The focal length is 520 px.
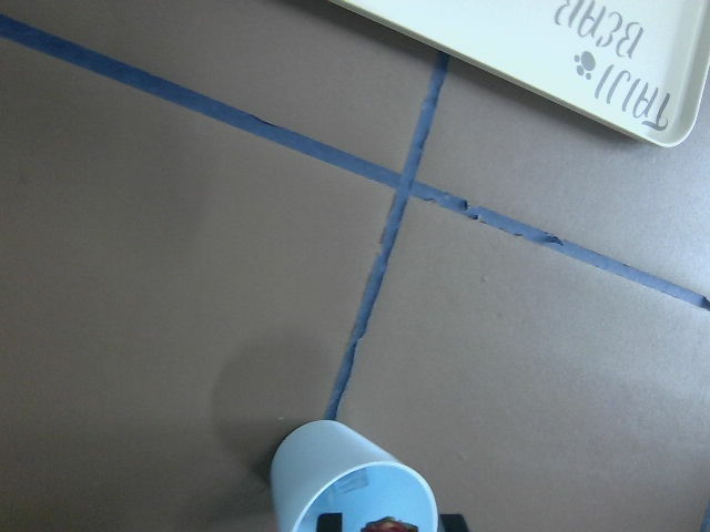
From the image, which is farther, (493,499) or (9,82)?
(493,499)

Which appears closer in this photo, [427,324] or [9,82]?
[9,82]

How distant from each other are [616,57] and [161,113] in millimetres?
323

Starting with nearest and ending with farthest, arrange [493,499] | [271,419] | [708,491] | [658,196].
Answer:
[271,419]
[493,499]
[658,196]
[708,491]

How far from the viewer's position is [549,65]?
35.8 cm

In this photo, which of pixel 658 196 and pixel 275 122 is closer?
pixel 275 122

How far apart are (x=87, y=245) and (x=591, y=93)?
0.348m

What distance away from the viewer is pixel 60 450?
269mm

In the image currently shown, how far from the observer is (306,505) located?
233 mm

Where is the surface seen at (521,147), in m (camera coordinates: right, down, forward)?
(0.115, -0.084, 0.357)

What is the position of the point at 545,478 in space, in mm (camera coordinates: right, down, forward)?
(145, 160, 394)

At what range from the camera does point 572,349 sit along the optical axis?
39.2cm

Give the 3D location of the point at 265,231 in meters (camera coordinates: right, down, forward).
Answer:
(-0.052, -0.022, 0.298)

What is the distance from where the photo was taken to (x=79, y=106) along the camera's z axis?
25.8 centimetres

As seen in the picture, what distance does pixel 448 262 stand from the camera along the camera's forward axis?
0.345 m

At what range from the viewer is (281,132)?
0.295 meters

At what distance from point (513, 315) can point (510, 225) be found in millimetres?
64

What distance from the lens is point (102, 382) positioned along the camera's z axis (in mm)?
274

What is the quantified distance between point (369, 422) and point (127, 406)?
5.75 inches

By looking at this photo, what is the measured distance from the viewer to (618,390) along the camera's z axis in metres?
0.414

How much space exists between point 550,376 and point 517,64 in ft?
0.738

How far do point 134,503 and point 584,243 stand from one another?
34.5cm

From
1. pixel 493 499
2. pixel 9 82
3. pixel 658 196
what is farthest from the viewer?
pixel 658 196
